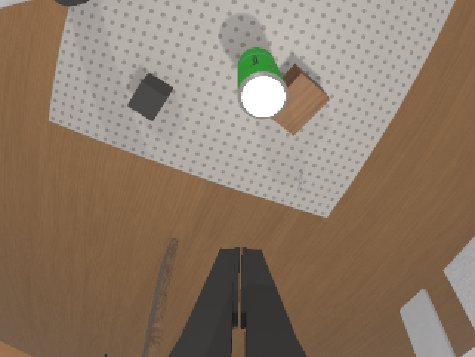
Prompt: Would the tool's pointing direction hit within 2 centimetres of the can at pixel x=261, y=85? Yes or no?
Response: No

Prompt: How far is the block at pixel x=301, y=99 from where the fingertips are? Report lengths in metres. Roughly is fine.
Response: My estimate: 0.33 metres.

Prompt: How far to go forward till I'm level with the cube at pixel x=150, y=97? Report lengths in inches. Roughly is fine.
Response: That'd be 13 inches.

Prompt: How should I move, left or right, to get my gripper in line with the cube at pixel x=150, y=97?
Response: Left, as far as I can tell.

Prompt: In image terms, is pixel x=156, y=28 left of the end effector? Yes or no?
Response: Yes

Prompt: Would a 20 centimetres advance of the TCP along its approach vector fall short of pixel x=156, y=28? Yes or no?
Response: Yes

